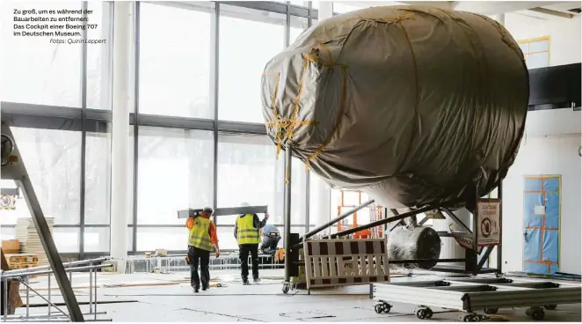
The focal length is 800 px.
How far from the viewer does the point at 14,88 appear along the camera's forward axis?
22906mm

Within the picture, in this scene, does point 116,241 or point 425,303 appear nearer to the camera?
point 425,303

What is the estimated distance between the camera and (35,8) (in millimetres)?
23188

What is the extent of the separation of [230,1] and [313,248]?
1809 cm

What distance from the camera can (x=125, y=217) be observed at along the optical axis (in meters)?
23.3

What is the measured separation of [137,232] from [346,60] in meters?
15.9

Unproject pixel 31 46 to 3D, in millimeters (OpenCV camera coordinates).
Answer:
(-7563, -3366, 23344)

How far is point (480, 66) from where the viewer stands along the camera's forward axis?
36.6ft

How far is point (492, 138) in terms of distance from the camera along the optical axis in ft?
38.1

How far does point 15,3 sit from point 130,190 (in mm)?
6399

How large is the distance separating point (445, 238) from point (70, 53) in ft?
45.1

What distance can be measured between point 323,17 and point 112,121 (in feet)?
24.1

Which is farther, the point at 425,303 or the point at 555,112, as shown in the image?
the point at 555,112

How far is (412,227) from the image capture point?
41.1 feet

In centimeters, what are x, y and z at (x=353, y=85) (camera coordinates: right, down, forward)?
(79, -95, 1005)

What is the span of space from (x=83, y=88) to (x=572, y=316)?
16.0 metres

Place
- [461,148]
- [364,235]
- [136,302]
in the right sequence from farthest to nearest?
[364,235] → [136,302] → [461,148]

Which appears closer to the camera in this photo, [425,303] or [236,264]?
[425,303]

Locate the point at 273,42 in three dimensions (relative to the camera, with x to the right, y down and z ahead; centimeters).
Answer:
(-60, -416, 2800)

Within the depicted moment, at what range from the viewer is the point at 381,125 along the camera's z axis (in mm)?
10227

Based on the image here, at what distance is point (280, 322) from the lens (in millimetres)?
11547

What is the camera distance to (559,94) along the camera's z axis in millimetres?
15938

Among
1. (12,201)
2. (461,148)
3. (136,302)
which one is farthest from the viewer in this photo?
(12,201)
